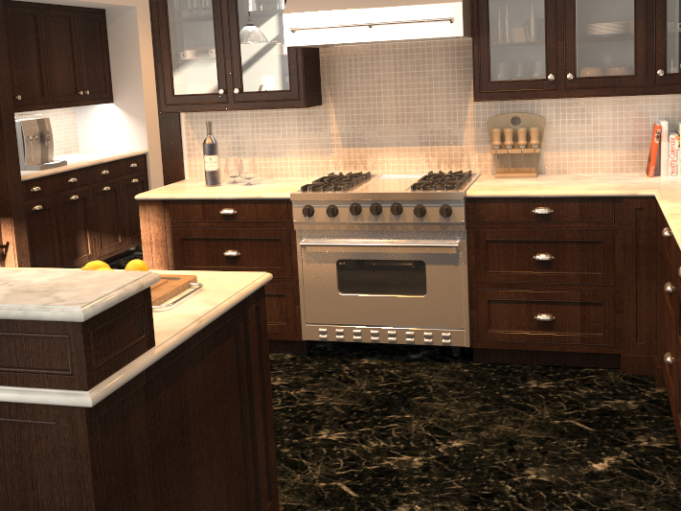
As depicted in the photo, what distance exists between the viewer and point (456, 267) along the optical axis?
14.1ft

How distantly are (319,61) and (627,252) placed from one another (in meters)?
2.05

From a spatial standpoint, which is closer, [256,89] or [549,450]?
[549,450]

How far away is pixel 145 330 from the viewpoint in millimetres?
2031

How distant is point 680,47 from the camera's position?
407 cm

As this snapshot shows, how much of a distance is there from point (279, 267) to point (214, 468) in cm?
220

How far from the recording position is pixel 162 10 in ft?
15.7

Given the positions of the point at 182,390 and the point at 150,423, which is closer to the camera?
the point at 150,423

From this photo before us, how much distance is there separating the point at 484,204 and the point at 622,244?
2.25ft

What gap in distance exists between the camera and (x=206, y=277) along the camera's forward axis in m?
2.73

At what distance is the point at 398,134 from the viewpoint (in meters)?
4.86

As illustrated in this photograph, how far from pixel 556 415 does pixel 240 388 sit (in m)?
1.71

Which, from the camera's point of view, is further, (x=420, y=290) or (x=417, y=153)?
(x=417, y=153)

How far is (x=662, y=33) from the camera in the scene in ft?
13.3

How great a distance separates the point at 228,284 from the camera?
2628 millimetres

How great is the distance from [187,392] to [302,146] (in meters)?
2.93

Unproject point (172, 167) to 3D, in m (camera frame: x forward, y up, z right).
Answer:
(5.30, 0.56, -1.05)

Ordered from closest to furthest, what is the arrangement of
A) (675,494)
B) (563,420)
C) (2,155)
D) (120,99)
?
(675,494), (563,420), (2,155), (120,99)

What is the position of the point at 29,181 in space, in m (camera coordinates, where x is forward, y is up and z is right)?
(6.00, 0.53, -2.21)

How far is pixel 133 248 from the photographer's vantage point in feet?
25.0

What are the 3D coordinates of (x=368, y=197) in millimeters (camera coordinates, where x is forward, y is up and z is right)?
(4284, 298, 141)

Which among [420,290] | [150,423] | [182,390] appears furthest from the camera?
[420,290]

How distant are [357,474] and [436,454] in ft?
1.12
